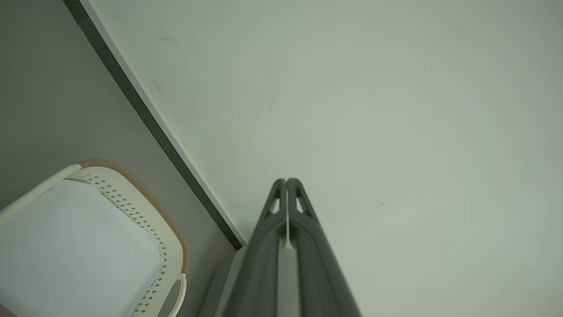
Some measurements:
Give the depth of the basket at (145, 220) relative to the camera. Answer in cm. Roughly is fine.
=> About 45 centimetres.
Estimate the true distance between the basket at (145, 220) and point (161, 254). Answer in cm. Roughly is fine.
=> About 9 centimetres.
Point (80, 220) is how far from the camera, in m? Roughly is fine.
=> About 0.36 metres.
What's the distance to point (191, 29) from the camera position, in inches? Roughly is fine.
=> About 18 inches.
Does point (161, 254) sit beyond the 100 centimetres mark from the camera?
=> No.
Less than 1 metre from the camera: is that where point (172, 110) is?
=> Yes.
